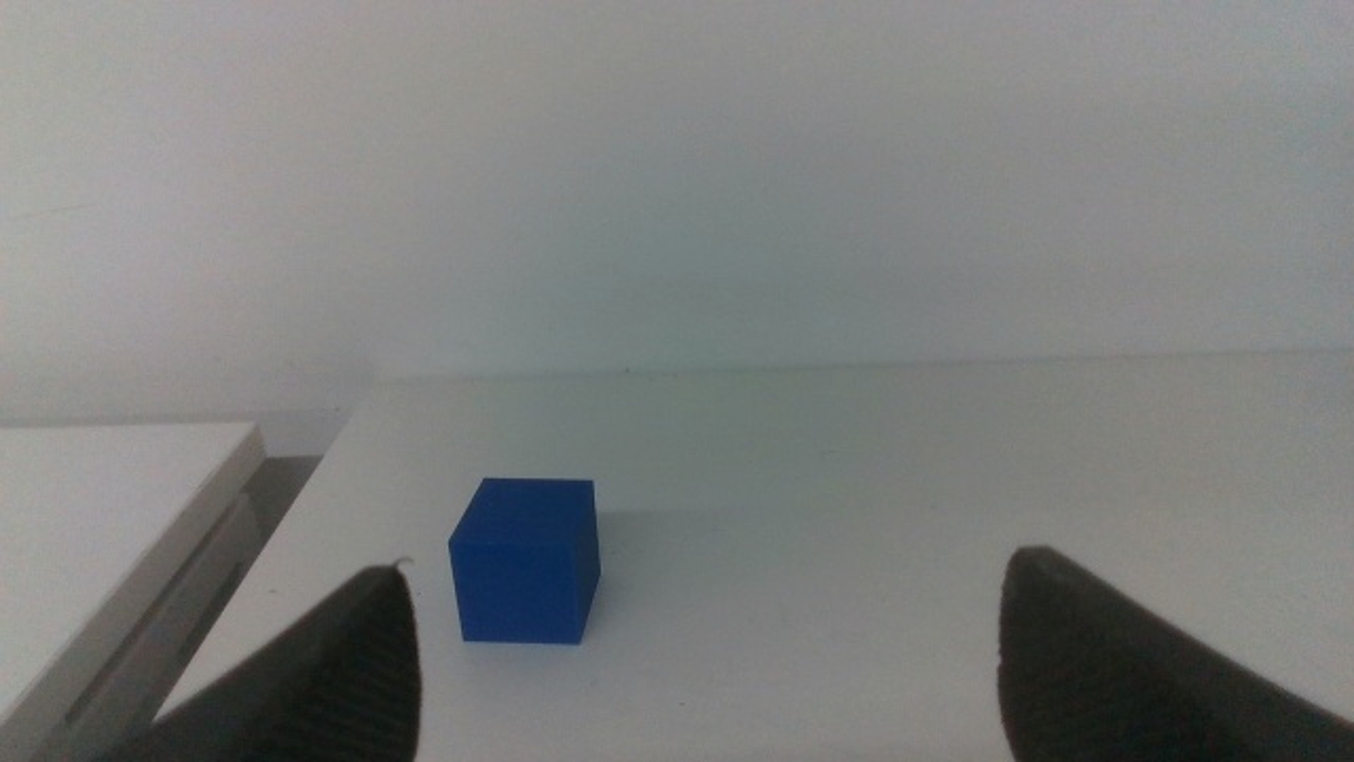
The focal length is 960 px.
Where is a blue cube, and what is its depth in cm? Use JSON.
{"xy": [523, 538], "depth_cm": 38.4}
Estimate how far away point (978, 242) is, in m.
0.605
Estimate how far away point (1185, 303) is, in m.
0.623
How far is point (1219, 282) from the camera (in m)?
0.616
